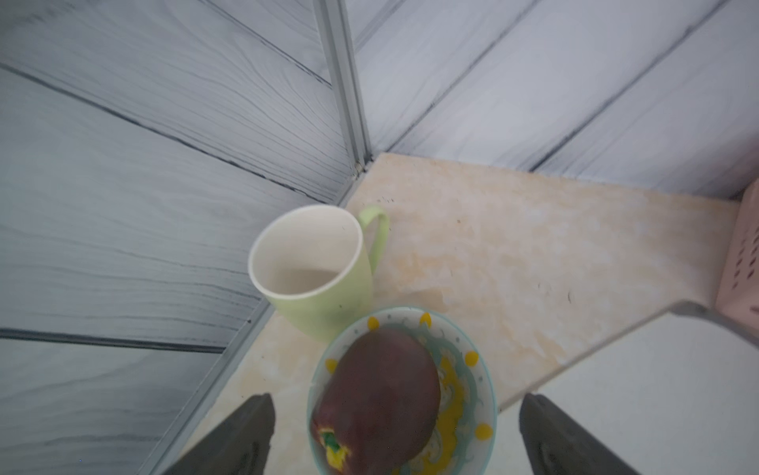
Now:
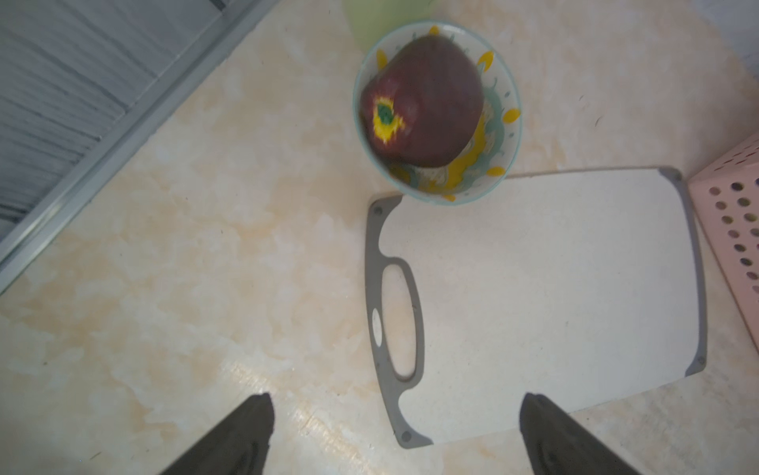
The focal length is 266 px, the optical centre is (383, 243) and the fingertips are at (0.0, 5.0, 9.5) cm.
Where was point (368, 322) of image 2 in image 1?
out of view
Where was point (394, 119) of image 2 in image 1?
[339, 446]
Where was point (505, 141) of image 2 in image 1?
[478, 386]
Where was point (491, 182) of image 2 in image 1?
[484, 449]
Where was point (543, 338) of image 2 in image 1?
out of view
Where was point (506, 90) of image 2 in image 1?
[455, 336]
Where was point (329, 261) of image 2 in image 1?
out of view
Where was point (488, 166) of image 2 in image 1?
[474, 421]
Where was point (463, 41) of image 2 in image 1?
[400, 314]
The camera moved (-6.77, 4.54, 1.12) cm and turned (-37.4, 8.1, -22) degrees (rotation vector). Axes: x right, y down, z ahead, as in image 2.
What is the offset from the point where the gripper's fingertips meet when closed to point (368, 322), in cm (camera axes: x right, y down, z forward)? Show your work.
Same point in image 1: out of view, so can't triangulate
Depth by eye ≈ 21.9 cm
Right of the camera ≈ -1.3 cm
Down from the camera ≈ 6.1 cm
From the fingertips = (right, down, depth) - fingertips = (-1.3, 6.1, 21.9) - (0.0, 5.0, 9.5) = (-1.3, 1.1, 12.4) cm
Between the fingers? no
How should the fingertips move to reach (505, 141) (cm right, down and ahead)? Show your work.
Same point in image 1: (478, 386)
Lens distortion: small
Without the rotation = (478, 386) rotated by (37.4, -8.1, 22) degrees = (408, 217)
Parallax in x = 408 - 505 = -97 px
Pixels from centre = 408 - 383 = 25 px
Depth = (focal length · move right - pixels from centre · move ahead) / parallax = (266 · (-6.77) - 25 · 1.12) / (-97) = (-1800.82 - 28) / (-97) = -1828.82 / (-97) = 18.9 cm
Right of the camera ≈ 8.7 cm
Down from the camera ≈ -6.8 cm
From the fingertips = (right, down, depth) - fingertips = (8.7, -6.8, 18.9) - (0.0, 5.0, 9.5) = (8.7, -11.8, 9.4) cm
Between the fingers? no
